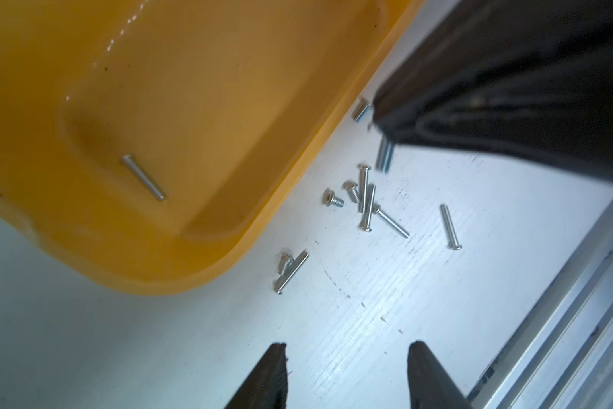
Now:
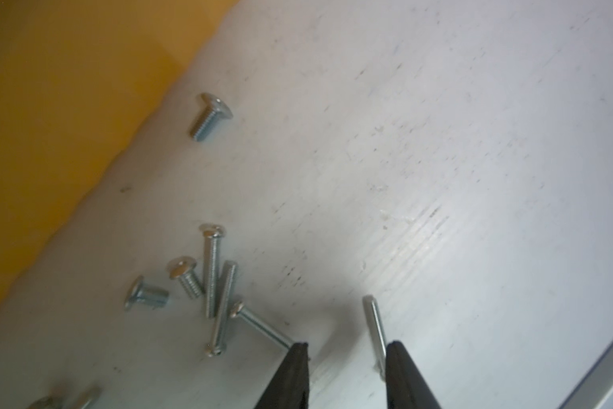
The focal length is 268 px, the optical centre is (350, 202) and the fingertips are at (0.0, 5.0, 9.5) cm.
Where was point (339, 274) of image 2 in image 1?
[426, 193]
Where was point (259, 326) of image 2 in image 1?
[386, 220]
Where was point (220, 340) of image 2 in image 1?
[369, 225]
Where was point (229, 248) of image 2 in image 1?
[372, 177]
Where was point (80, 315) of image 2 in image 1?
[300, 212]
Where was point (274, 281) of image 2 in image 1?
[393, 196]
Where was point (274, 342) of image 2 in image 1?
[394, 229]
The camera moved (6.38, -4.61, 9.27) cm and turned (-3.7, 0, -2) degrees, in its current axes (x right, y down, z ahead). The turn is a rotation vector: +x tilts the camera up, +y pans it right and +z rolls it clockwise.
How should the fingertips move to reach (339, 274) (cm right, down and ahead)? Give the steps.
Match in image 1: (426, 193)
Lens distortion: small
Without the rotation = (426, 193) rotated by (3.7, 0, 2) degrees = (427, 178)
Parallax in y = 178 - 274 = -96 px
Pixels from centre = 178 - 202 = -24 px
Depth = (focal length · move down - pixels from centre · move ahead) / parallax = (268 · (-4.61) - (-24) · 9.27) / (-96) = (-1235.48 - (-222.48)) / (-96) = -1013 / (-96) = 10.6 cm
Right of the camera ≈ -0.4 cm
Down from the camera ≈ 2.7 cm
From the fingertips = (right, down, depth) - fingertips = (-0.4, 2.7, 10.6) - (0.0, 5.0, 9.5) = (-0.4, -2.3, 1.1) cm
Between the fingers? no
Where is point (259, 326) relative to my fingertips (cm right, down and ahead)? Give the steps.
Match in image 1: (386, 220)
Lens distortion: small
Without the rotation = (386, 220) rotated by (3.7, 0, 2) degrees = (386, 204)
Parallax in x = 386 - 259 = 127 px
Pixels from centre = 386 - 350 = 36 px
Depth = (focal length · move right - pixels from centre · move ahead) / parallax = (268 · 6.38 - 36 · 9.27) / 127 = (1709.84 - 333.72) / 127 = 1376.12 / 127 = 10.8 cm
Right of the camera ≈ -3.7 cm
Down from the camera ≈ 4.7 cm
From the fingertips = (right, down, depth) - fingertips = (-3.7, 4.7, 10.8) - (0.0, 5.0, 9.5) = (-3.7, -0.3, 1.3) cm
Between the fingers? maybe
